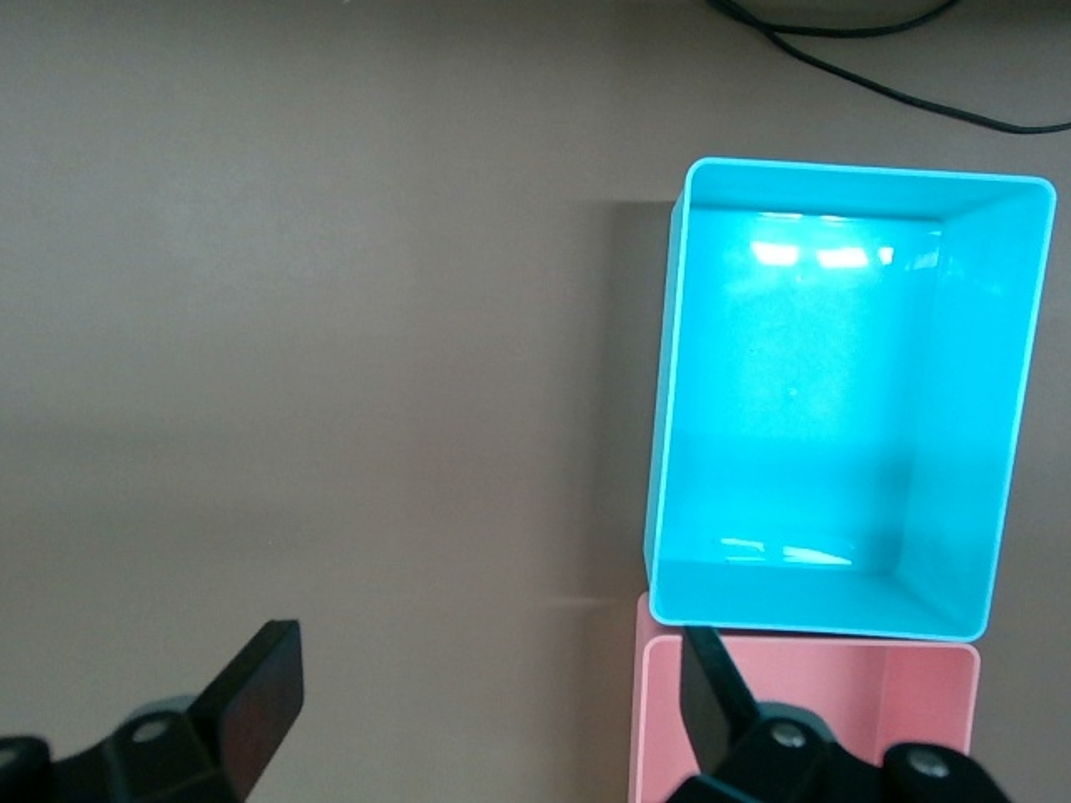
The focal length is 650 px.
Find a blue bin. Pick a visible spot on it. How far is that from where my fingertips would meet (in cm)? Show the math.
Where the fingertips would meet: pixel (496, 639), depth ≈ 16.4 cm
Blue bin: pixel (849, 322), depth ≈ 53.2 cm
Ahead = object depth − fingertip depth = 53.2 − 16.4 = 36.8 cm
Right of the fingertips ≈ 26.6 cm
Down from the fingertips ≈ -12.8 cm
Distance = √(ahead² + right² + down²) = √(36.8² + 26.6² + (-12.8)²) = 47.2 cm
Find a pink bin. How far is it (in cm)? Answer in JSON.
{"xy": [882, 693], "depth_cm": 56.7}
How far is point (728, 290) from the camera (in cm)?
53.0
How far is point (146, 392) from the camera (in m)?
0.544
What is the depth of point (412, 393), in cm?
54.2
